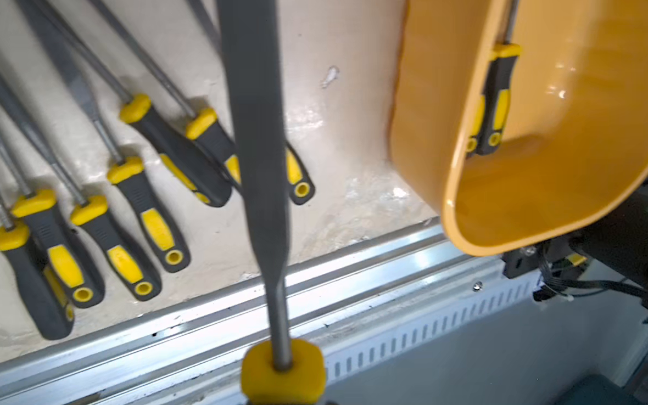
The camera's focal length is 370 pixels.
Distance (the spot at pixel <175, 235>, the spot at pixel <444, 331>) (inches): 10.2
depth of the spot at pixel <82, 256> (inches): 6.4
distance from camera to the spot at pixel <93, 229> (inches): 6.1
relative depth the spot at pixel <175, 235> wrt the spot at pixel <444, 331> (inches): -6.4
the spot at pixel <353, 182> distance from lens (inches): 8.7
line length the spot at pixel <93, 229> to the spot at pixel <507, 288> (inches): 13.1
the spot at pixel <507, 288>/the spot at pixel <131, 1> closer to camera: spot at pixel <131, 1>
